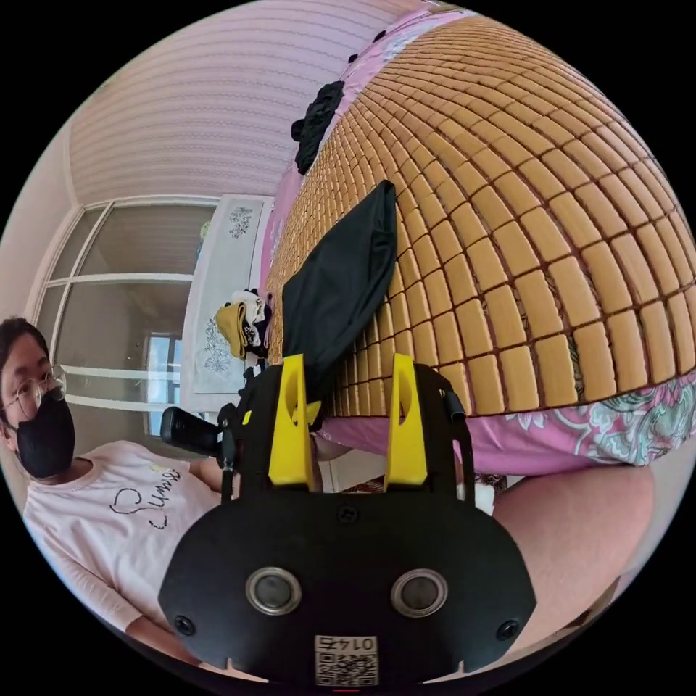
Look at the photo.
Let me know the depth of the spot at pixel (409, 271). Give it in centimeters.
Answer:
In camera coordinates, the spot at pixel (409, 271) has a depth of 17.0 cm.
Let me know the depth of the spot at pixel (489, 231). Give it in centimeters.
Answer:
In camera coordinates, the spot at pixel (489, 231) has a depth of 10.1 cm.
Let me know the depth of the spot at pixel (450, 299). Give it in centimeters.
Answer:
In camera coordinates, the spot at pixel (450, 299) has a depth of 13.3 cm.
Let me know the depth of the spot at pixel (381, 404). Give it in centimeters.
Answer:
In camera coordinates, the spot at pixel (381, 404) has a depth of 19.4 cm.
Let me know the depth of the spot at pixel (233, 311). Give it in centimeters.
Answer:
In camera coordinates, the spot at pixel (233, 311) has a depth of 75.2 cm.
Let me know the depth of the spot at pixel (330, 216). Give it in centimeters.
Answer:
In camera coordinates, the spot at pixel (330, 216) has a depth of 34.1 cm.
